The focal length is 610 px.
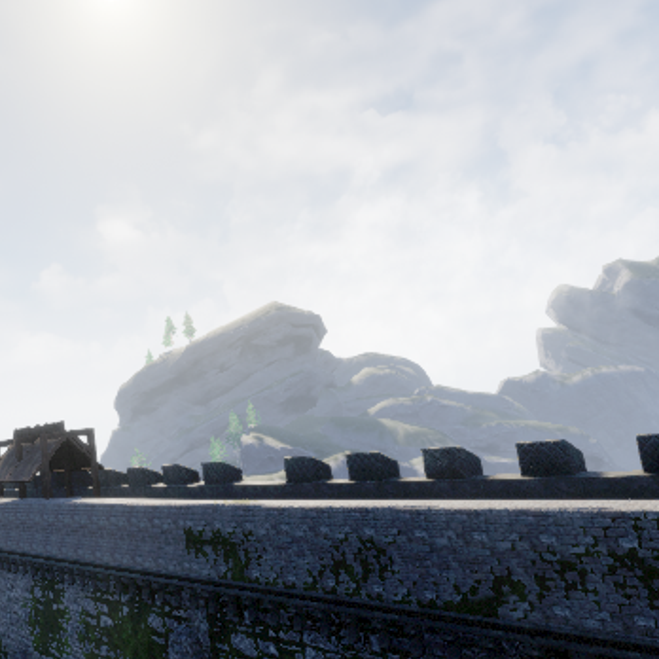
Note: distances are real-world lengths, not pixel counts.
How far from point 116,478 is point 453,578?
2196 cm

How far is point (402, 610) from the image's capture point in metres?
15.7

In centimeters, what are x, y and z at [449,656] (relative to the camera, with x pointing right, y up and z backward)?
(282, -814, -1529)

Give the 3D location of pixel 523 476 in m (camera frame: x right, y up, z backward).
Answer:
(5.35, -4.33, -18.40)

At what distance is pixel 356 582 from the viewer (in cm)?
1651

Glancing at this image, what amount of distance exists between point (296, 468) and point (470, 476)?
6.76m

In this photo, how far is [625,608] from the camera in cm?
1286

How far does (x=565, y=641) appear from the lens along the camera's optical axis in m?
13.6

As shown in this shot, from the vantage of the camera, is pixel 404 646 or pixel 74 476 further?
pixel 74 476

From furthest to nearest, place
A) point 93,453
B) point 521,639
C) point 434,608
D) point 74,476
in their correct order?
1. point 74,476
2. point 93,453
3. point 434,608
4. point 521,639

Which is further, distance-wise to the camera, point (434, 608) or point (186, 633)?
point (186, 633)

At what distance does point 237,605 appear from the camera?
19870 millimetres

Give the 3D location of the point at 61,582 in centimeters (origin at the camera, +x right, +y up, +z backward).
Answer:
(-1283, -1221, -2662)

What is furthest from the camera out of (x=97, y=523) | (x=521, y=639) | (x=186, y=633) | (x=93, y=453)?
(x=93, y=453)

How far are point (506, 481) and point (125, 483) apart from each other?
70.0ft

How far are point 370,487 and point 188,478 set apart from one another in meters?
10.7

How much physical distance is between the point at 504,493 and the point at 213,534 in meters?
9.30

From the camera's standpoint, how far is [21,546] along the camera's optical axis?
2843 cm

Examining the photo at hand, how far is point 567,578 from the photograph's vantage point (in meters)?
13.5

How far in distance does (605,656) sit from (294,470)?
12.4m

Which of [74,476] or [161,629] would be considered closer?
[161,629]

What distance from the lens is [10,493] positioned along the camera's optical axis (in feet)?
124

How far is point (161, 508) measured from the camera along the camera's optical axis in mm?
21575
